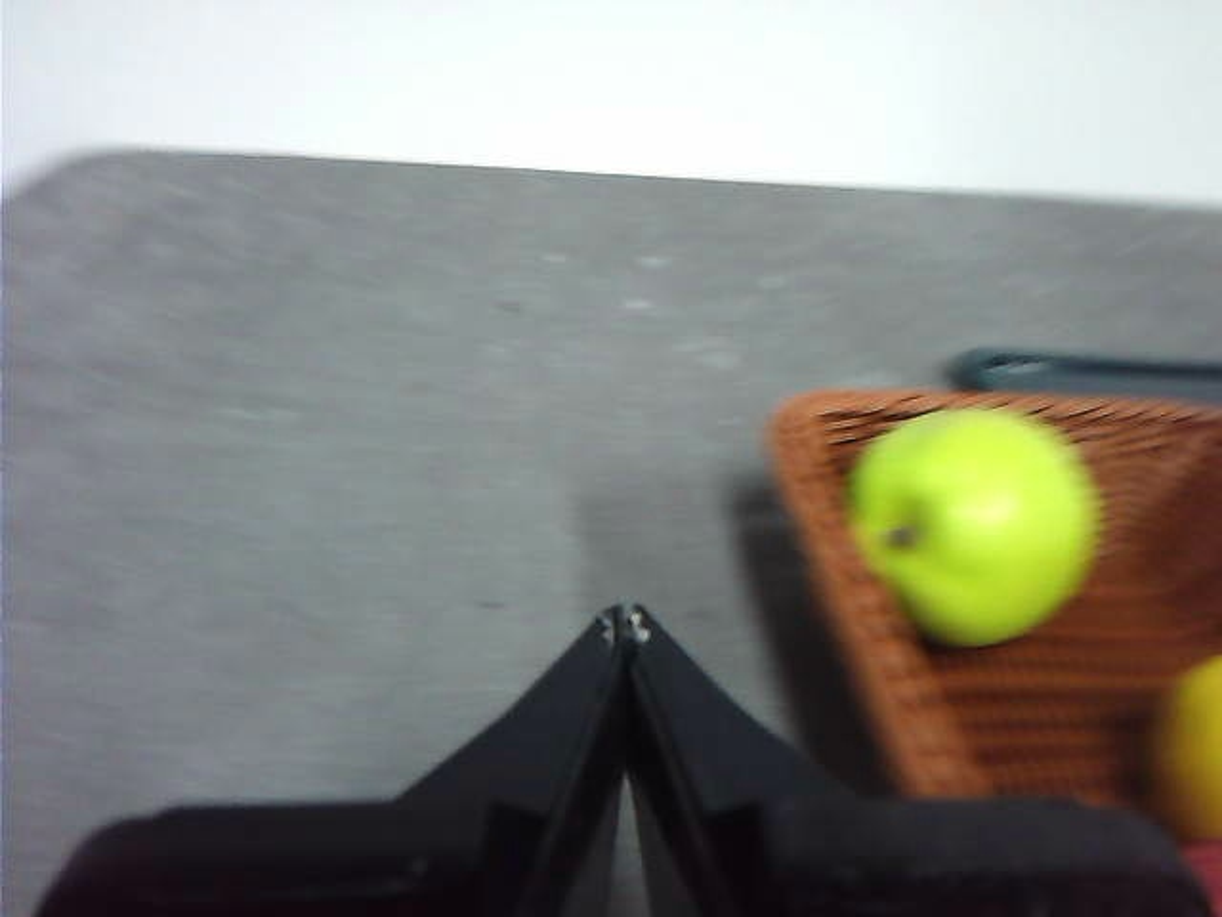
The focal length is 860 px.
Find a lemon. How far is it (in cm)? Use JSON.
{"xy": [1192, 746], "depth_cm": 22.3}
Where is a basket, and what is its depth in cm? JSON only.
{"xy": [957, 650], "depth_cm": 28.5}
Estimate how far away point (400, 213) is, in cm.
60.6
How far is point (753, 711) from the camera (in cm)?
27.1
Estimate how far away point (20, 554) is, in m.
0.29
